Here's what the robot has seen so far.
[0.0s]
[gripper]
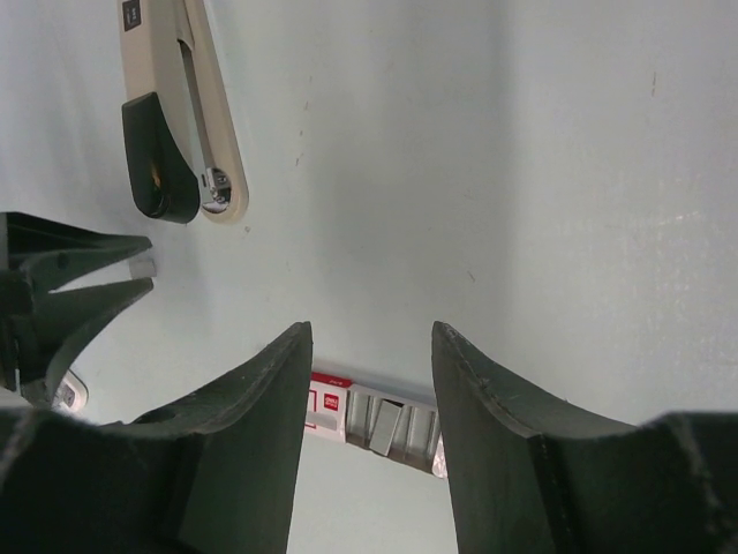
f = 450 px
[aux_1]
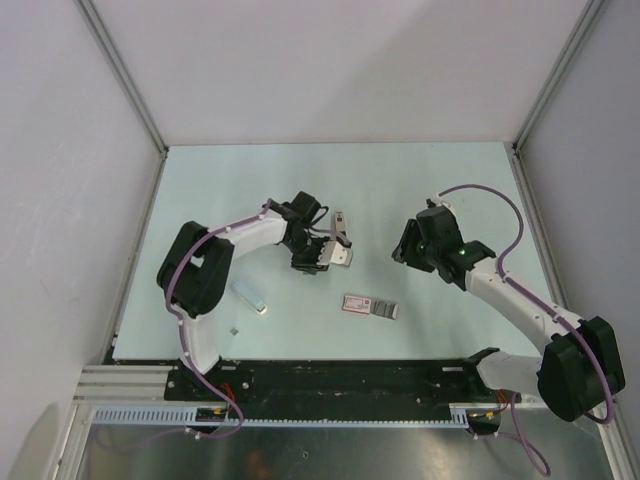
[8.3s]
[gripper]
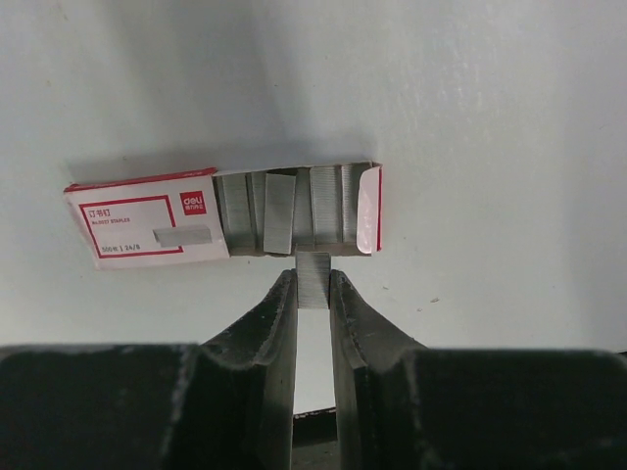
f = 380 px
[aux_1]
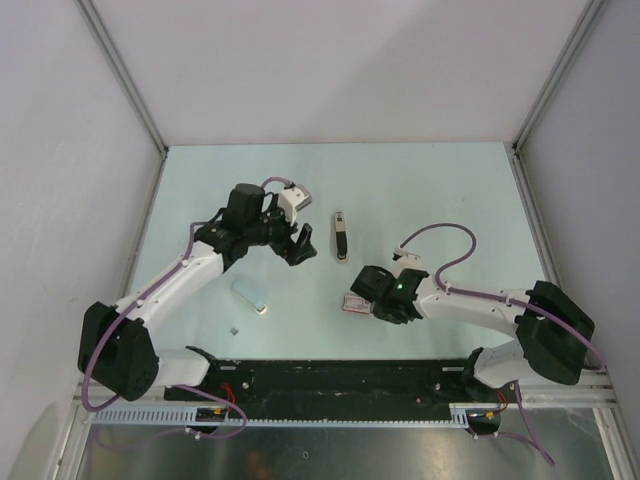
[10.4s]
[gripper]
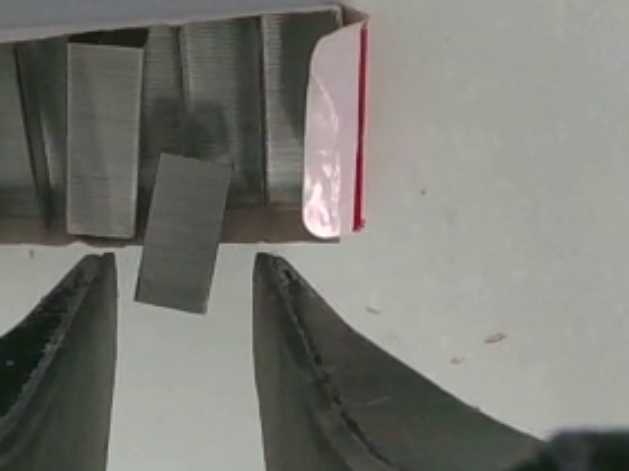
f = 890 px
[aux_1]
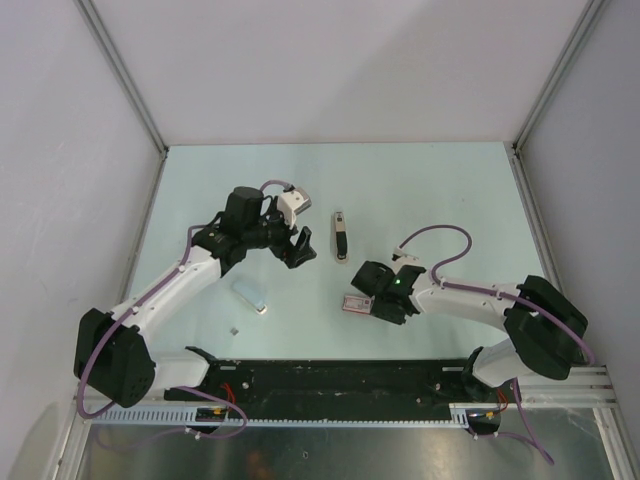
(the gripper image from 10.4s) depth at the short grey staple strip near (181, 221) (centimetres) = 14.4
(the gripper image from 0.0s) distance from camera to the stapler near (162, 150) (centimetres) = 23.5
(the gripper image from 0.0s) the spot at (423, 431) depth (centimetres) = 27.0
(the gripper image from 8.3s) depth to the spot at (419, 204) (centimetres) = 16.7
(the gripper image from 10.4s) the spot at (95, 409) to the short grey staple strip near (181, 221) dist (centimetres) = 3.9
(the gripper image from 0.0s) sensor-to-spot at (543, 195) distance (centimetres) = 21.7
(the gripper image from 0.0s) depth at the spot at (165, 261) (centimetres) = 32.5
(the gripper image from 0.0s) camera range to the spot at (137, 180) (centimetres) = 23.7
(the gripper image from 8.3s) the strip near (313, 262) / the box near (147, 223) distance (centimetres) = 7.8
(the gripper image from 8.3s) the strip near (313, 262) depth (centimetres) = 14.7
